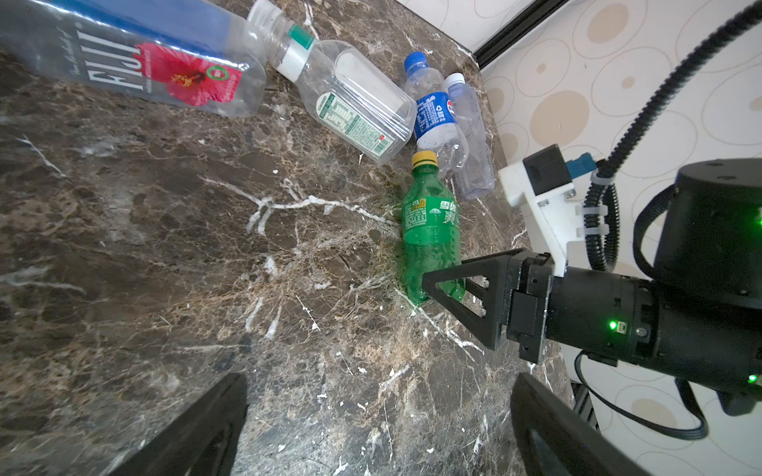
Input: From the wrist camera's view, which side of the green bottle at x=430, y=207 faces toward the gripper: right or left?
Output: left
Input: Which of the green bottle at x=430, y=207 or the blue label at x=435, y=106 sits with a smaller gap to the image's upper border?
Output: the blue label
